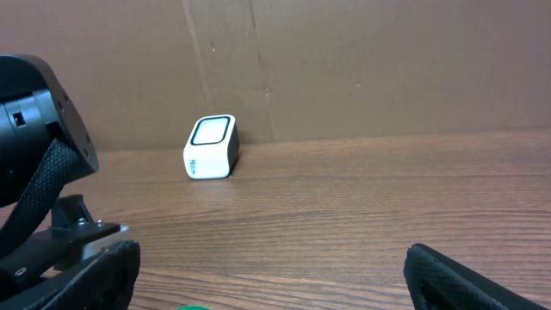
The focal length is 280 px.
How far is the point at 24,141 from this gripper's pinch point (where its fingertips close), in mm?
129

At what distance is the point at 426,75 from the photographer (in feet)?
1.709

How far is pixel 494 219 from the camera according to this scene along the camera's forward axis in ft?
1.106

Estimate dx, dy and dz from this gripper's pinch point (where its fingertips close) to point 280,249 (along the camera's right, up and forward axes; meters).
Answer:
(0.009, -0.084, 0.252)

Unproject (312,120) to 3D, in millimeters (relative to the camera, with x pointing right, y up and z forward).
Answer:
(85, 74, 611)

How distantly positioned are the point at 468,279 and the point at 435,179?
414 mm

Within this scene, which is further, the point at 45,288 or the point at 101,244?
the point at 101,244

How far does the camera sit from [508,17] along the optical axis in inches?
17.98

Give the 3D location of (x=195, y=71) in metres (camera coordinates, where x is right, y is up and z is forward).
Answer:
(-0.173, 0.184, 0.626)

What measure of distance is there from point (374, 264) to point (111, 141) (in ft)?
2.475

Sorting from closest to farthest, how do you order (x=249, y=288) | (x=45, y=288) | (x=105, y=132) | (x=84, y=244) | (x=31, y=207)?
(x=45, y=288) → (x=31, y=207) → (x=84, y=244) → (x=249, y=288) → (x=105, y=132)

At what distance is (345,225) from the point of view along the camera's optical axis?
0.368m

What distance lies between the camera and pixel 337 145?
0.586m

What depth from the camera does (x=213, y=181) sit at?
52.9cm

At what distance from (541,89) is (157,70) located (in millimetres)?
763

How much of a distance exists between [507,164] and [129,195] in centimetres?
65.2

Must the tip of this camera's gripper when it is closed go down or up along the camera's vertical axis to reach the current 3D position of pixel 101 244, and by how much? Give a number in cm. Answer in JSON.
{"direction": "down", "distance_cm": 3.5}

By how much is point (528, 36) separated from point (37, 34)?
3.402ft

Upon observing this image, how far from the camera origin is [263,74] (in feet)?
1.943

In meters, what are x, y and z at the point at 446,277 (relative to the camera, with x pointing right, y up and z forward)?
(0.046, -0.033, 0.073)

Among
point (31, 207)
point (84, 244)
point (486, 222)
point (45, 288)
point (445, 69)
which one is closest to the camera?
point (45, 288)

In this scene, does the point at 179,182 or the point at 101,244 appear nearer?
the point at 101,244

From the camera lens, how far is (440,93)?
0.529 metres

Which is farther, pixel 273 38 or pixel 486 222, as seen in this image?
pixel 273 38

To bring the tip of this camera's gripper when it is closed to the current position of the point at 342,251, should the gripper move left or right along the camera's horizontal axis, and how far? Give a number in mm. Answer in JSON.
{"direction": "right", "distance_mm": 82}

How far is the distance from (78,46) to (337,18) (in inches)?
24.09

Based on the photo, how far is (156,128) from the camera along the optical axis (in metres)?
0.722
